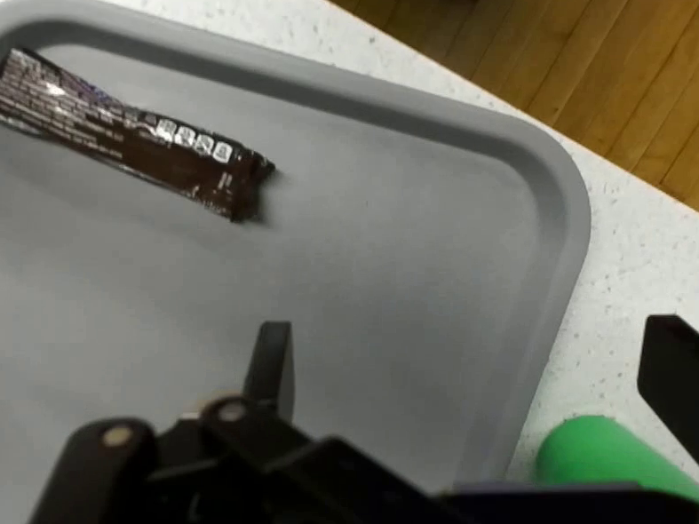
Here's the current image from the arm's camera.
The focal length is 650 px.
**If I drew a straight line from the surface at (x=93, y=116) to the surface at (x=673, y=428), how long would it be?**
25.6 centimeters

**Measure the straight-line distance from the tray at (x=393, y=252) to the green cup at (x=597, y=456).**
13.8 centimeters

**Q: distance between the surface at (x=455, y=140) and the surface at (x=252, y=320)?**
13.3 centimeters

